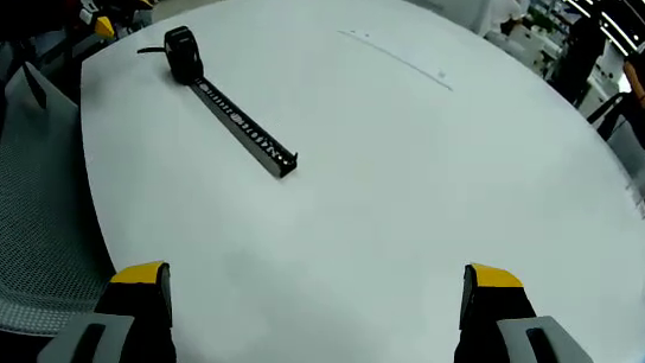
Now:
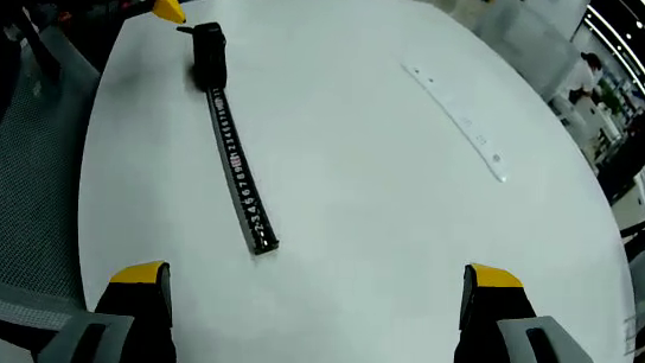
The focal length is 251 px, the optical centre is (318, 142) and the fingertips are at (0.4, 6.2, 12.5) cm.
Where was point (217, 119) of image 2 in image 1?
[208, 98]
